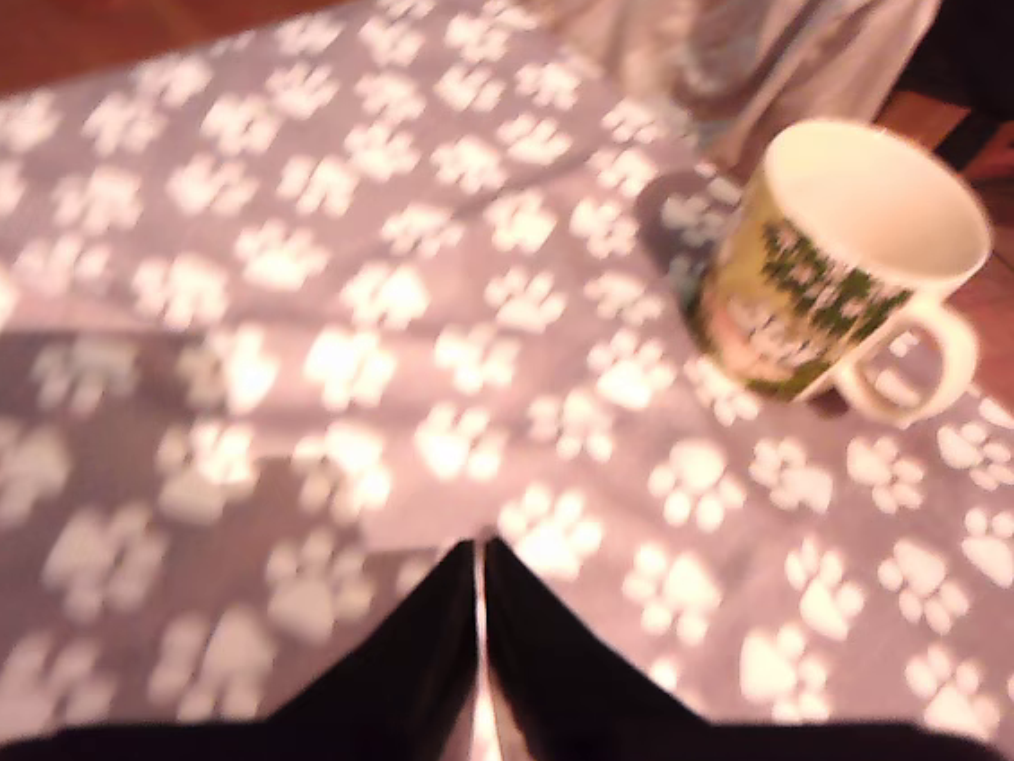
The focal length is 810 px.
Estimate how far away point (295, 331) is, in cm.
29.7
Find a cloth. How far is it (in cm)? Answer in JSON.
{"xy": [350, 257], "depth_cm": 32.5}
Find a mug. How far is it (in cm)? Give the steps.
Pixel: (909, 243)
Opposite edges: (802, 399), (923, 149)
Apparent size = sqrt((923 - 802)^2 + (399 - 149)^2) = 278 px
Real size: about 10.3 cm
Distance from the camera = focal length * real size / apparent size = 810 * 10.3 / 278 = 30.0 cm
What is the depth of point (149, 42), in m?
0.381
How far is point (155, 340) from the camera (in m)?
0.284
